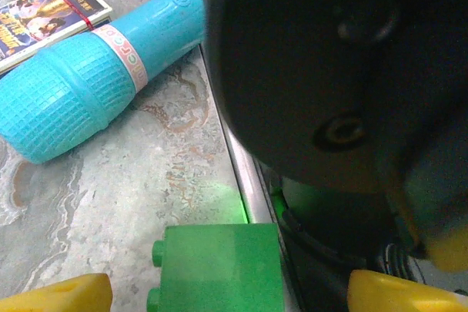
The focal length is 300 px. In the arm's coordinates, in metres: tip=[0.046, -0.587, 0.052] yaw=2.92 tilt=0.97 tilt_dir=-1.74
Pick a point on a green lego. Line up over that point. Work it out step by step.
Green lego: pixel (220, 281)
Spot straight below the gripper: (230, 278)
Error right in the image ≈ -0.003 m
Error up in the image ≈ -0.001 m
Image right, in the arm's axes = (cos(yaw), sin(yaw)) = (cos(2.92), sin(2.92)) = (-0.976, 0.220)
Image up, in the arm's axes = (-sin(yaw), cos(yaw)) = (-0.220, -0.976)
Move = error right · image right + error up · image up = -0.003 · (-0.976, 0.220) + (-0.001) · (-0.220, -0.976) = (0.003, 0.000) m
Goal = tip + move = (0.046, -0.587) + (0.003, 0.000) = (0.049, -0.587) m
Length of the move = √(0.003² + 0.000²) = 0.003 m
Lined up before moving (within 0.02 m)? 0.003 < 0.02, so yes
